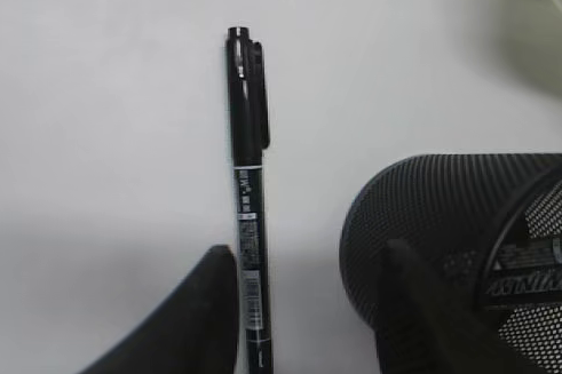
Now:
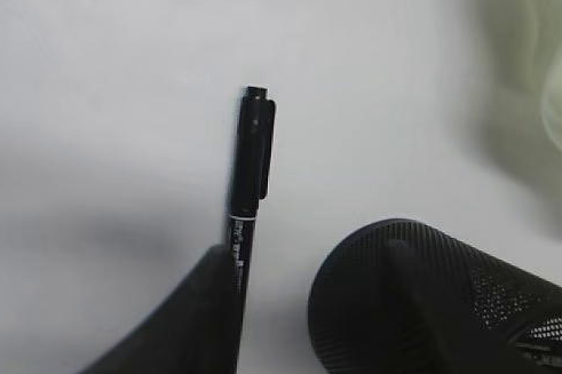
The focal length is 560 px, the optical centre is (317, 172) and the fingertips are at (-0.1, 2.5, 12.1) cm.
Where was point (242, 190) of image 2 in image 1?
[241, 137]
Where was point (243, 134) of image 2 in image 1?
[232, 76]
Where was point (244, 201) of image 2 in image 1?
[245, 149]
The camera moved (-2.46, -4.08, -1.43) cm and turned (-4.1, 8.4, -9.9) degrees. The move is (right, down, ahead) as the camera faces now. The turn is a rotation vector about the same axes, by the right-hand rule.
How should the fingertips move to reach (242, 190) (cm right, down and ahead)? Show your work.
Same point in image 1: (241, 137)
Lens distortion: small
Without the rotation = (241, 137) rotated by (4.1, -8.4, 9.9) degrees = (166, 75)
Parallax in y = 75 − 190 = -115 px
Pixels from centre = 75 − 172 = -97 px
Depth = (focal length × move down − pixels from centre × move ahead) ÷ parallax = (560 × (-4.08) − (-97) × (-1.43)) ÷ (-115) = (-2284.8 − 138.71) ÷ (-115) = -2423.51 ÷ (-115) = 21.1 cm
Right of the camera = (x − centre x) × depth ÷ focal length = (242 − 317) × 21.1 ÷ 560 = -2.8 cm
Down from the camera = (y − centre y) × depth ÷ focal length = (190 − 172) × 21.1 ÷ 560 = 0.7 cm
From the fingertips = (right, down, depth) − fingertips = (-2.8, 0.7, 21.1) − (-0.1, 2.5, 12.1) = (-2.7, -1.8, 9.0) cm
Between the fingers? no
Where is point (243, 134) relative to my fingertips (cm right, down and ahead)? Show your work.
Same point in image 1: (232, 76)
Lens distortion: small
Without the rotation = (232, 76) rotated by (4.1, -8.4, 9.9) degrees = (166, 9)
Parallax in y = 9 − 134 = -125 px
Pixels from centre = 9 − 172 = -163 px
Depth = (focal length × move down − pixels from centre × move ahead) ÷ parallax = (560 × (-4.08) − (-163) × (-1.43)) ÷ (-125) = (-2284.8 − 233.09) ÷ (-125) = -2517.89 ÷ (-125) = 20.1 cm
Right of the camera = (x − centre x) × depth ÷ focal length = (243 − 317) × 20.1 ÷ 560 = -2.7 cm
Down from the camera = (y − centre y) × depth ÷ focal length = (134 − 172) × 20.1 ÷ 560 = -1.4 cm
From the fingertips = (right, down, depth) − fingertips = (-2.7, -1.4, 20.1) − (-0.1, 2.5, 12.1) = (-2.6, -3.9, 8.0) cm
Between the fingers? no
